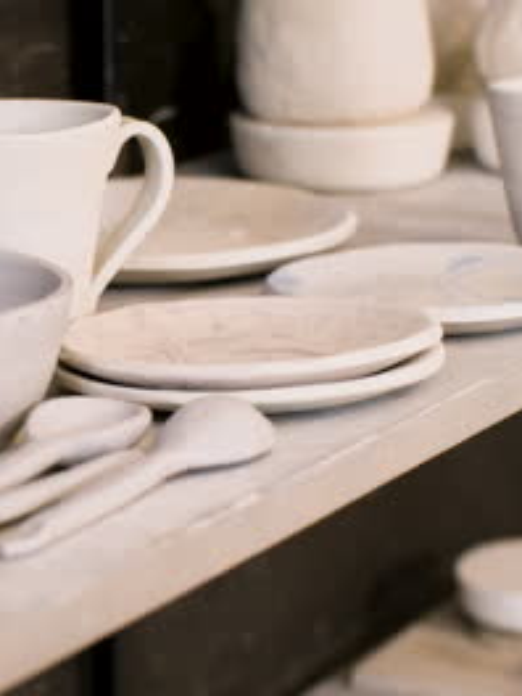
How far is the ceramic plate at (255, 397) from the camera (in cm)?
112.9
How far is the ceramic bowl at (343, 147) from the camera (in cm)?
153.2
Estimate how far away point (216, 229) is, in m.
1.394
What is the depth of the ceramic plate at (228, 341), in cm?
118.7
